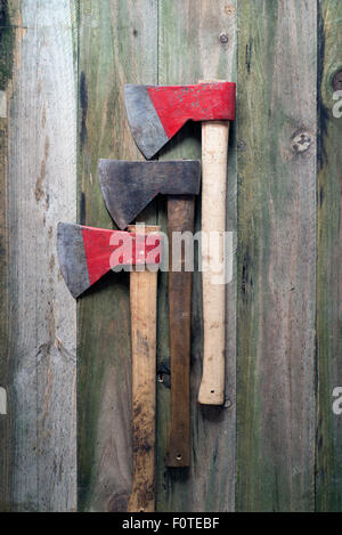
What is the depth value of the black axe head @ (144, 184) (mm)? The depth is 770 millimetres.
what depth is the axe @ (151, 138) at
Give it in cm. Close to 78 centimetres.
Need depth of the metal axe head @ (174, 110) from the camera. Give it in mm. It's 766 millimetres away.
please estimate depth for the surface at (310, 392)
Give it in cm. Close to 80 centimetres.
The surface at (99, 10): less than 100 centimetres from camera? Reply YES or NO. YES
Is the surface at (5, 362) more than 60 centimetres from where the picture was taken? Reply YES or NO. YES
